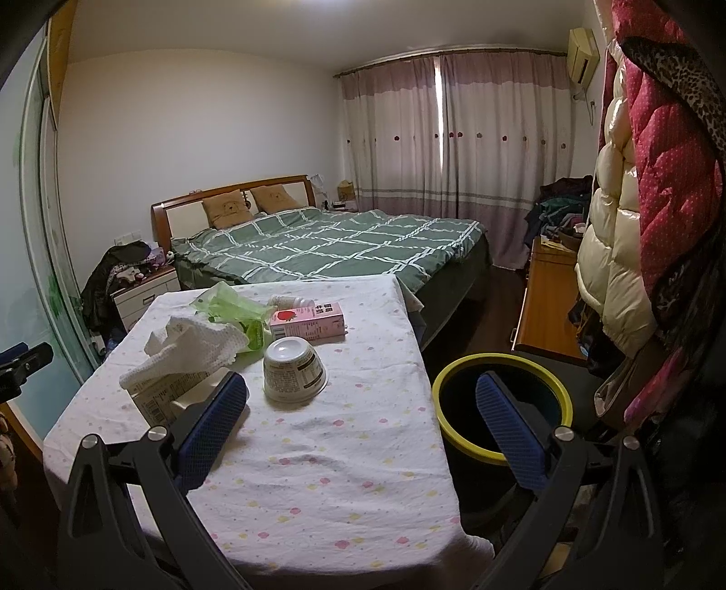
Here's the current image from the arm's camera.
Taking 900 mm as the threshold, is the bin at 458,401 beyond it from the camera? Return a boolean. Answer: false
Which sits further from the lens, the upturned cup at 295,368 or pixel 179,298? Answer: pixel 179,298
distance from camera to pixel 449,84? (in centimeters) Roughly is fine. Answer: 232
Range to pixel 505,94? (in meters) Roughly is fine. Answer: 2.04
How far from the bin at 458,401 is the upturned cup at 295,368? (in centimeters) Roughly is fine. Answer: 30
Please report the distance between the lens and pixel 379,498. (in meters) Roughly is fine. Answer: 0.20
